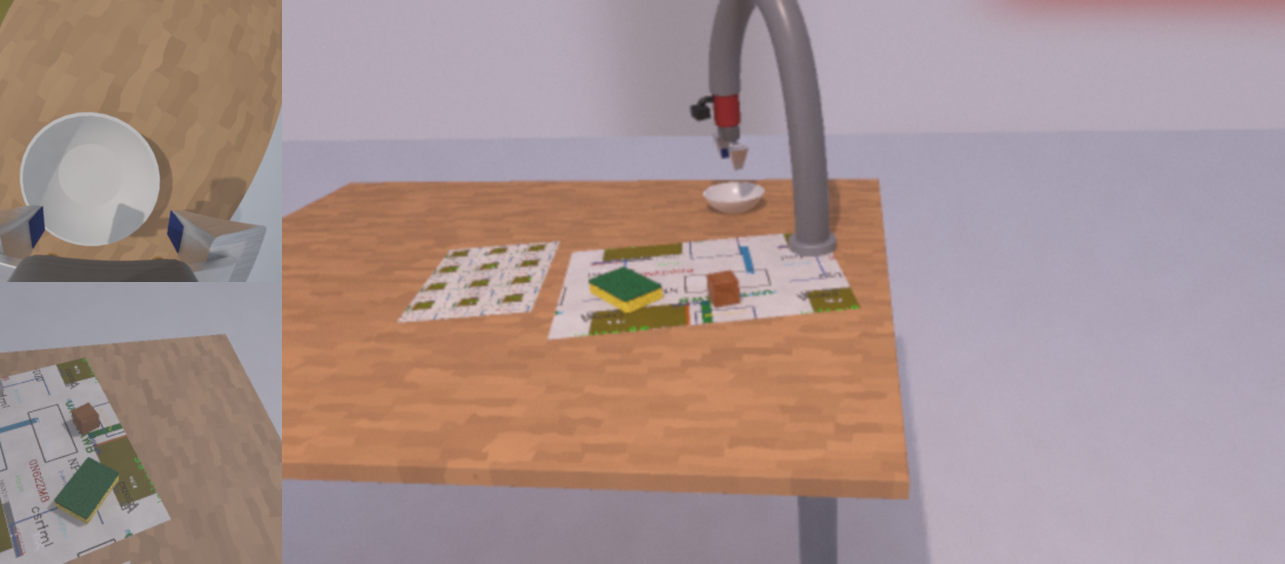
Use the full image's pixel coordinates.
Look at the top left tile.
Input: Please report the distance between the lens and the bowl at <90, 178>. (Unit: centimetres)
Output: 19.3 cm
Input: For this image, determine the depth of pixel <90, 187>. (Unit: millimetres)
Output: 194 mm
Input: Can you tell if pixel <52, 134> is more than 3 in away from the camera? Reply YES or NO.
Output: YES
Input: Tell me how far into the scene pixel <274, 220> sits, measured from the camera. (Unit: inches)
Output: 57.6 in
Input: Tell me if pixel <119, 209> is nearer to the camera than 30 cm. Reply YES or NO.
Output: YES
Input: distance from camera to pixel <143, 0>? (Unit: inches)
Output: 7.5 in
